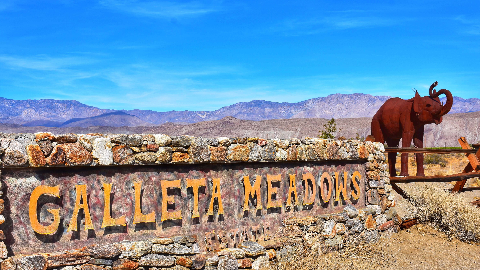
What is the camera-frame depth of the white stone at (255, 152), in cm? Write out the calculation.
Edge pixels: (252, 142), (252, 161)
Actual size across the line of sight ≈ 31.4 cm
Apparent size = 161 - 142 = 19 px
Focal length ≈ 360 px
Depth = focal length · actual size / apparent size = 360 · 31.4 / 19 = 594.9 cm
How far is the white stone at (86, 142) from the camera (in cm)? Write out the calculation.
Edge pixels: (76, 135), (93, 141)
Actual size across the line of sight ≈ 21.7 cm
Apparent size = √((93 - 76)² + (141 - 135)²) = 18 px
Depth = focal length · actual size / apparent size = 360 · 21.7 / 18 = 434.0 cm
